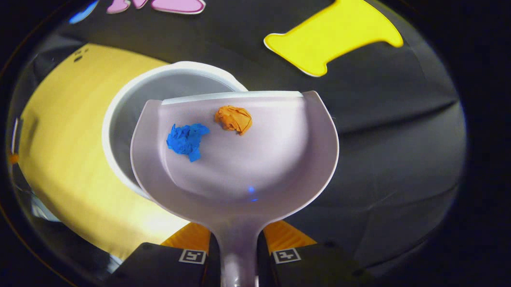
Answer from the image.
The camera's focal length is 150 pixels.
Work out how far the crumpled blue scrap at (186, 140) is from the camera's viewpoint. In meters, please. Approx. 0.15 meters.
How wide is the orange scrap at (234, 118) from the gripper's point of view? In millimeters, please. Approx. 38 millimeters.
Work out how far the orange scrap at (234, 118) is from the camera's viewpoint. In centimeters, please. Approx. 15 centimeters.
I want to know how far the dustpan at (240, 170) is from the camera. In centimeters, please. Approx. 15 centimeters.
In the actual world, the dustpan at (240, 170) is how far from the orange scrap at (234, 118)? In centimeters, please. Approx. 6 centimeters.
